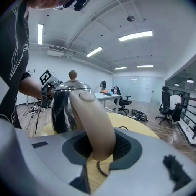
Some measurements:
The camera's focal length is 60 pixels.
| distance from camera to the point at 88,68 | 4.58m |
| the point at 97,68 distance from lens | 5.14m |
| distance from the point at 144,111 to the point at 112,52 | 4.56m |
